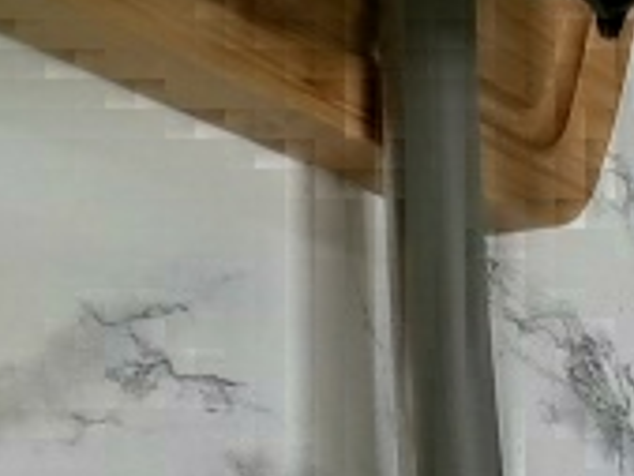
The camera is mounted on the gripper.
From the viewpoint of this photo, the point at (632, 410) is 28.2 centimetres away.
The point at (264, 159) lies at a distance from the point at (632, 410) of about 12.5 centimetres.
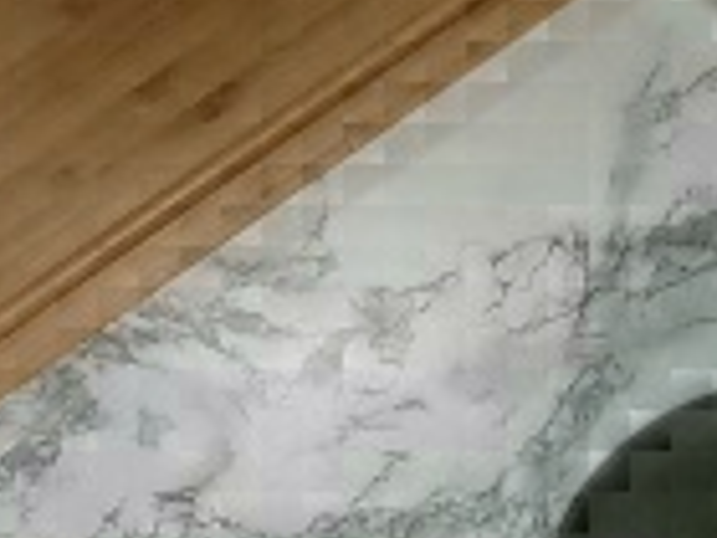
From the viewpoint of this photo, the point at (309, 2) is 49.0 centimetres away.
The point at (43, 391) lies at a distance from the point at (48, 207) of about 6.1 centimetres.
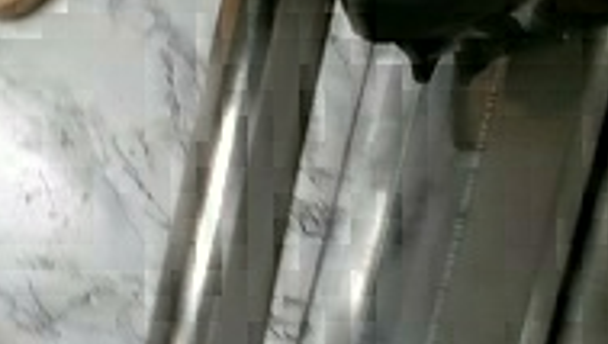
From the viewpoint of this photo, the point at (345, 133) is 34.2 centimetres away.
The point at (98, 101) lies at a distance from the point at (4, 46) of about 3.8 centimetres.
